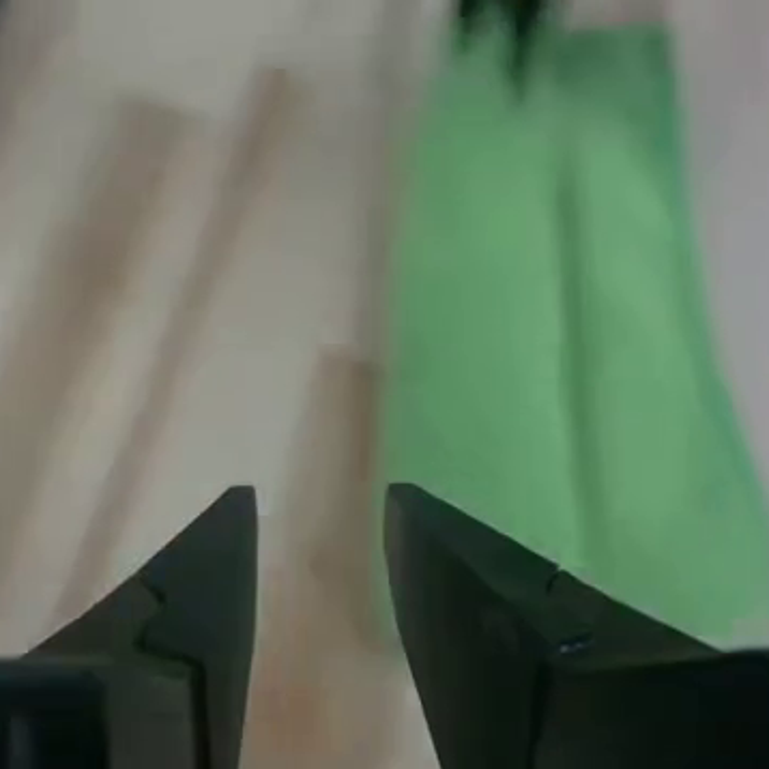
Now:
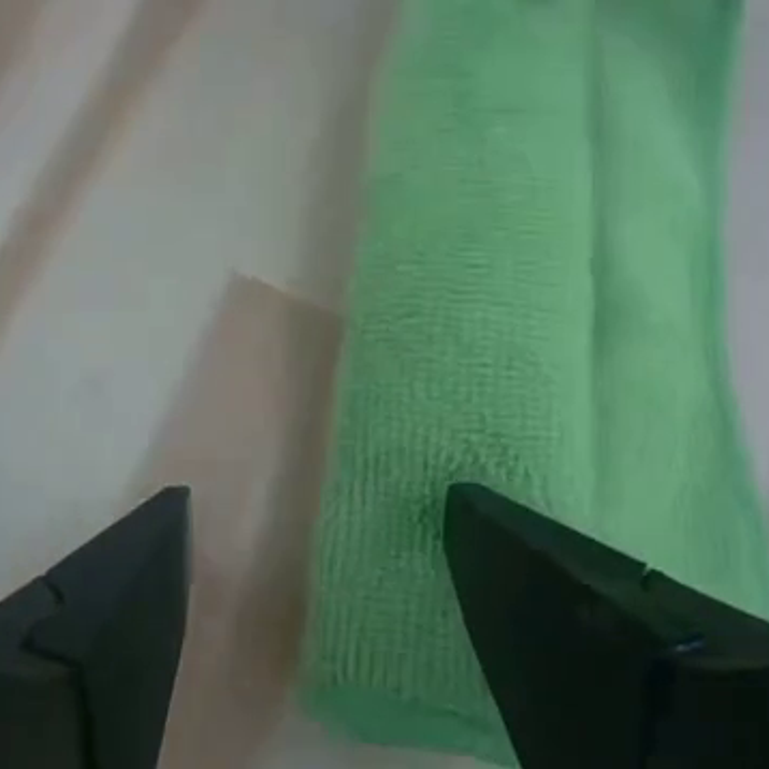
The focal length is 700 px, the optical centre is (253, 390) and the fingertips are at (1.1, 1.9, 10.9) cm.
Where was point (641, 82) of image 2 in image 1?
[606, 150]
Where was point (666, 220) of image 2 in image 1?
[640, 255]
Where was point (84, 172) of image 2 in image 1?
[205, 295]
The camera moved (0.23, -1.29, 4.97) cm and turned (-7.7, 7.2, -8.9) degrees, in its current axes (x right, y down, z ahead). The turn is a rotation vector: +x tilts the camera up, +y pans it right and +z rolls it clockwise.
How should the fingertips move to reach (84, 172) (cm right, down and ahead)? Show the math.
Match in image 1: (205, 295)
Lens distortion: small
Corrected for the turn = (205, 295) rotated by (7.7, -7.2, 8.9) degrees = (137, 181)
Disparity in x = 137 - 84 = 53 px
Pixels from centre = 137 - 253 = -116 px
Depth = (focal length * move right - pixels from centre * move ahead) / disparity = (700 * 0.23 - (-116) * 4.97) / 53 = (161 - (-576.52)) / 53 = 737.52 / 53 = 13.9 cm
Right of the camera = (x - centre x) * depth / focal length = (84 - 253) * 13.9 / 700 = -3.4 cm
Down from the camera = (y - centre y) * depth / focal length = (172 - 390) * 13.9 / 700 = -4.3 cm
Offset = (right, down, depth) - fingertips = (-3.4, -4.3, 13.9) - (1.1, 1.9, 10.9) = (-4.5, -6.2, 3.0) cm
Is that point where the fingertips would close? no
